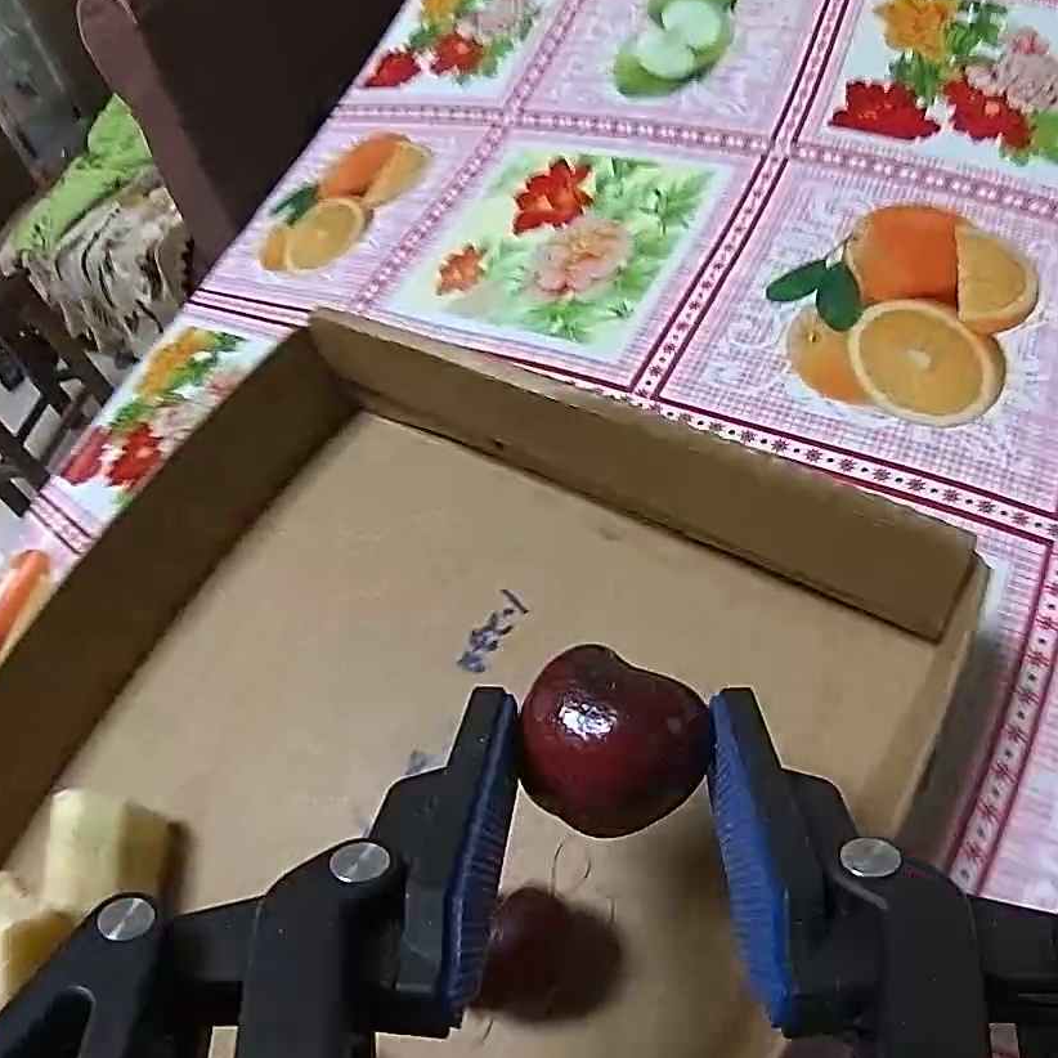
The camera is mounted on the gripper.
<question>If someone denied that the tan round fruit at (918, 362) is nearer the camera than the dark red fruit at (618, 745), would they be wrong or right?</question>
<answer>Right.</answer>
<question>If a robot cleared objects in order of distance from the camera, nearest first, would the dark red fruit at (618, 745) be cleared before the tan round fruit at (918, 362)?</question>
<answer>Yes.</answer>
<question>After a horizontal flip of the image, would the tan round fruit at (918, 362) sit on the left side of the dark red fruit at (618, 745)?</question>
<answer>Yes.</answer>
<question>To slide the tan round fruit at (918, 362) to the horizontal centre of the photo, which way should it move, right or left?</question>
<answer>Left.</answer>
<question>If the picture were mirrored top-to-bottom, would the tan round fruit at (918, 362) then sit nearer the bottom edge than the dark red fruit at (618, 745)?</question>
<answer>Yes.</answer>
